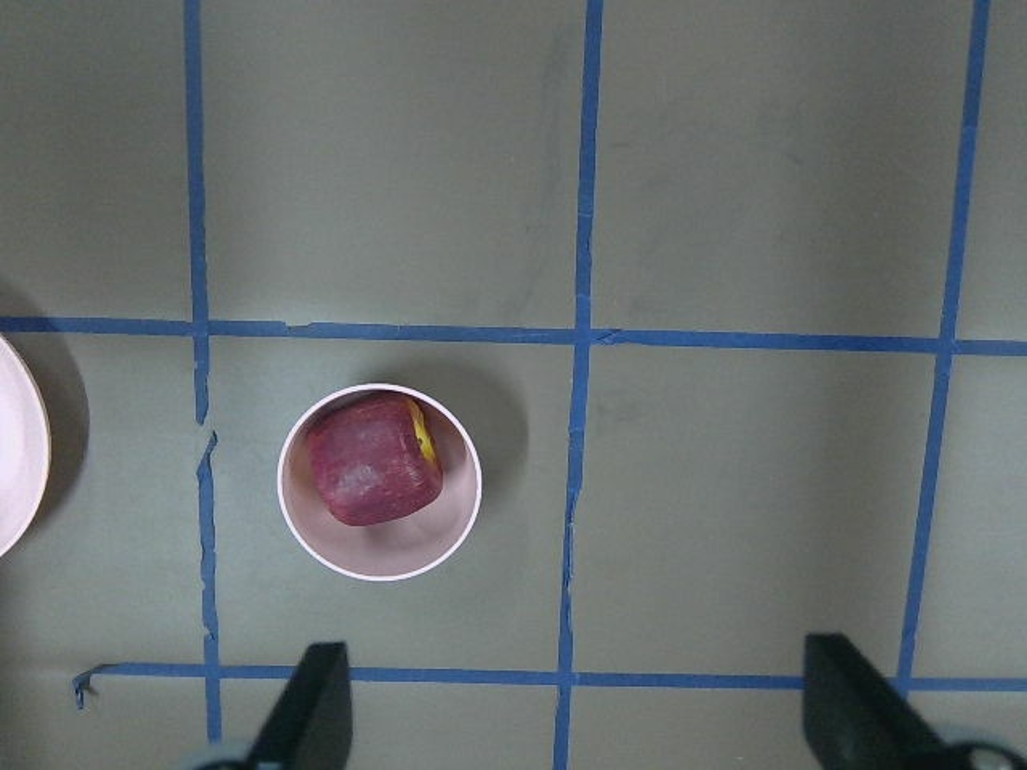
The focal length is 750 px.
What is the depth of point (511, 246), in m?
0.470
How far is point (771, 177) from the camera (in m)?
0.464
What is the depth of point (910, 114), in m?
0.458
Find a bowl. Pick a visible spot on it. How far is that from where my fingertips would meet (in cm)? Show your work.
Where the fingertips would meet: pixel (572, 655), depth ≈ 16.0 cm
Bowl: pixel (397, 549), depth ≈ 47.1 cm
Ahead = object depth − fingertip depth = 47.1 − 16.0 = 31.1 cm
Right of the fingertips ≈ -8.7 cm
Down from the fingertips ≈ 4.4 cm
Distance = √(ahead² + right² + down²) = √(31.1² + (-8.7)² + 4.4²) = 32.6 cm
